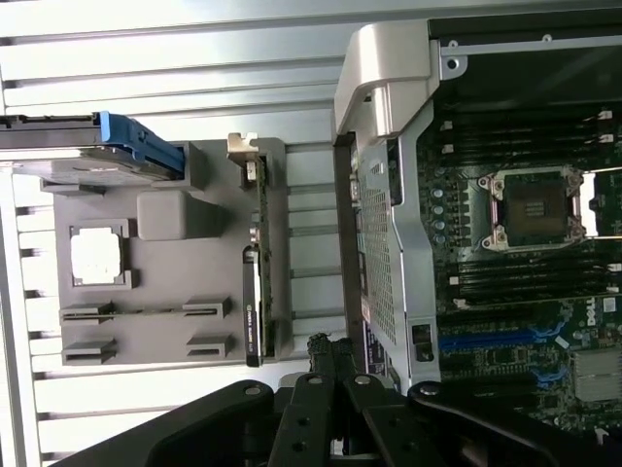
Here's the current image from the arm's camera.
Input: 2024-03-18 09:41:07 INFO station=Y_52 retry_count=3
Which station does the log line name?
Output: The log line names station Y_52.
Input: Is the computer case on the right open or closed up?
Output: Open, with the motherboard exposed
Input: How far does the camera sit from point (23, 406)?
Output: 37.0 cm
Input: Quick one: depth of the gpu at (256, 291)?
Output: 28.7 cm
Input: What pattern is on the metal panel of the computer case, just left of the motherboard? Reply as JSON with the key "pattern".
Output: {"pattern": "perforated with many small holes"}
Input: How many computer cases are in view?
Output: Just one
